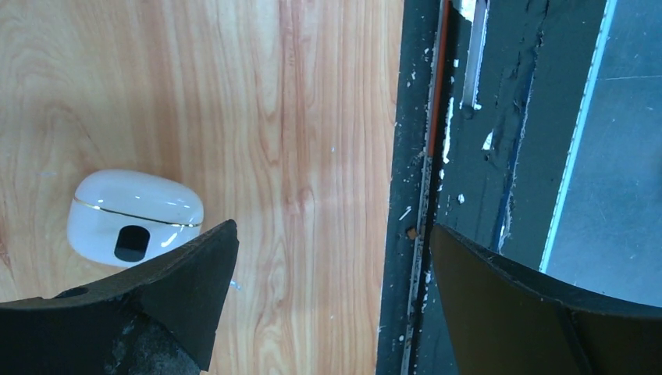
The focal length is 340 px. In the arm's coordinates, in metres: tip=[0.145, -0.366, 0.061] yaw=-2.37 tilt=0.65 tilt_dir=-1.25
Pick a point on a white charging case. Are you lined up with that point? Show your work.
White charging case: pixel (137, 212)
Going straight down, the gripper lands at: (305, 193)
Gap right in the picture: about -0.081 m
Gap up in the picture: about 0.007 m (measured parallel to the ground, though from here the point appears below the landing spot)
Picture right, in the arm's axes = (cos(yaw), sin(yaw)) = (cos(-2.37), sin(-2.37)) = (-0.717, -0.697)
Picture up, in the arm's axes = (-sin(yaw), cos(yaw)) = (0.697, -0.717)
Move = gap right * picture right + gap up * picture up = -0.081 * (-0.717, -0.697) + 0.007 * (0.697, -0.717) = (0.063, 0.051) m
Goal = tip + move = (0.145, -0.366) + (0.063, 0.051) = (0.208, -0.315) m
Distance to move = sqrt(0.063^2 + 0.051^2) = 0.081 m
Lined up (within 0.02 m)? 0.081 >= 0.02, so no
